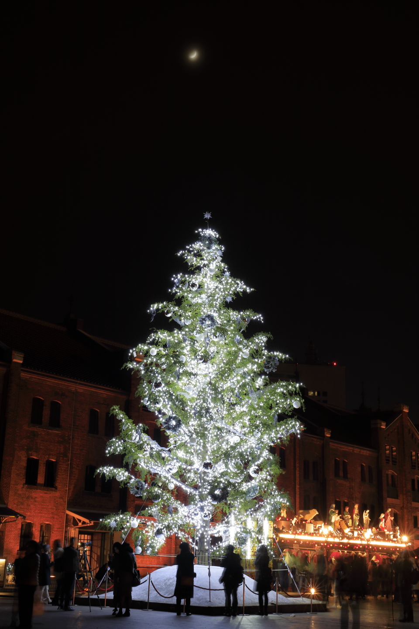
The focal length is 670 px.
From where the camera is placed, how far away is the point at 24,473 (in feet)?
98.8

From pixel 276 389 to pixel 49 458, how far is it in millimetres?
12524

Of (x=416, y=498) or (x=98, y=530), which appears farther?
(x=416, y=498)

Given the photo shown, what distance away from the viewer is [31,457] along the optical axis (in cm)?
3069

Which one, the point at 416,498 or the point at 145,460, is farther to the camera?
the point at 416,498

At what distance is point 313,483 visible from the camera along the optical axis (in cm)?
4488

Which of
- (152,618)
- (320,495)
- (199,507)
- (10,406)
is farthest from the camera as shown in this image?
(320,495)

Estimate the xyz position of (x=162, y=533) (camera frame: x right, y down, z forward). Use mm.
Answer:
(-1658, 7664, 23625)

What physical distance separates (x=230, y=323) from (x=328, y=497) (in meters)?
24.4

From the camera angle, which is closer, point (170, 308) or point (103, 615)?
point (103, 615)

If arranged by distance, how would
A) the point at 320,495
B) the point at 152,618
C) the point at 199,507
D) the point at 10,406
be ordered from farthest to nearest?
the point at 320,495
the point at 10,406
the point at 199,507
the point at 152,618

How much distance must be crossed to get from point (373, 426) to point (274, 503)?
2984cm

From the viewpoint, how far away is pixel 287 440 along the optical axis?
82.7 feet

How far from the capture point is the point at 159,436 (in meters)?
36.9

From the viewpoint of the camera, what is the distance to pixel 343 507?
46750 mm

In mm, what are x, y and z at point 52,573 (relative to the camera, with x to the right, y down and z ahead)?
(-6730, 11062, 28859)

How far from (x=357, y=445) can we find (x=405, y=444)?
6516 mm

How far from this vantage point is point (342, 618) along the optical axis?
551 inches

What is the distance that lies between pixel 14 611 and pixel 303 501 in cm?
3385

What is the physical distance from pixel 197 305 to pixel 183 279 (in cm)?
114

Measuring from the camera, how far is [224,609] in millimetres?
17188

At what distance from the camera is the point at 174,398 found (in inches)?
968

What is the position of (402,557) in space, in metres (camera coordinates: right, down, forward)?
(5.14, 6.45, 17.95)
